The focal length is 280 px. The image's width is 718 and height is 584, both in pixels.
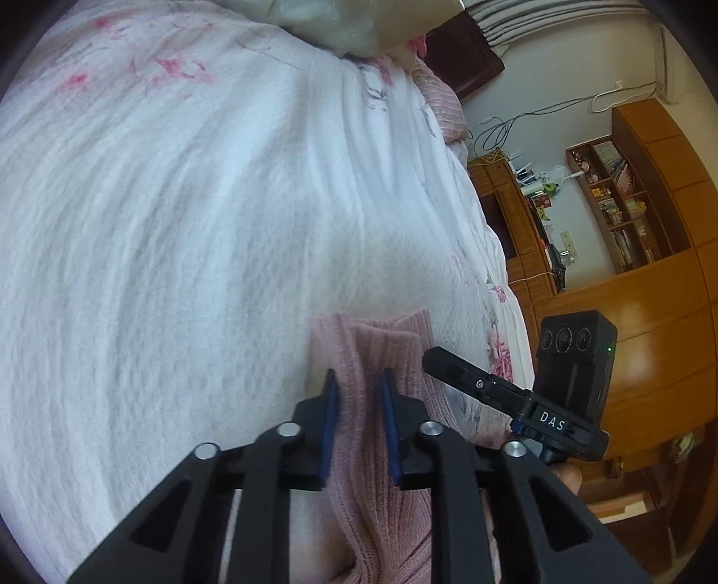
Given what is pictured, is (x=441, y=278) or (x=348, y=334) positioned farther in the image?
(x=441, y=278)

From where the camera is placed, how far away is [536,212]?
1.752m

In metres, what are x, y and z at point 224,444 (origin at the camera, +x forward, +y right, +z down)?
(0.090, -0.054, 0.056)

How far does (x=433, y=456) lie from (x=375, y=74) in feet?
1.740

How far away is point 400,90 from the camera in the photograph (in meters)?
0.429

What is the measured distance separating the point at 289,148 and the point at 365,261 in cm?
8.9

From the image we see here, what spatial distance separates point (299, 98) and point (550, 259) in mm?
1856

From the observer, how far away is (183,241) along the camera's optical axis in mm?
96

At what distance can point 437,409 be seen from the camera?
0.580 ft

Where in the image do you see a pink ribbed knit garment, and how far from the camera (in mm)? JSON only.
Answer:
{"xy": [373, 342], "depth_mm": 131}

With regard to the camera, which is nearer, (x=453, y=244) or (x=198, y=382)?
(x=198, y=382)

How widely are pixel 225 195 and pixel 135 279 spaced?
2.32 inches

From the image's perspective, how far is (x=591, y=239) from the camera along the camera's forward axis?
64.22 inches

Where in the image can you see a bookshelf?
(628, 202)

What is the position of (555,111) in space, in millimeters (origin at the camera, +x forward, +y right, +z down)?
(1235, 1439, -1412)

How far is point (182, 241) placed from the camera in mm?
96

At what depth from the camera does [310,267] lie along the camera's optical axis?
14.4 cm

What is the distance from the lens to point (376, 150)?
26.7cm

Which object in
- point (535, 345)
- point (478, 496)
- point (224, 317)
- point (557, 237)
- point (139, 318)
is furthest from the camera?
point (557, 237)
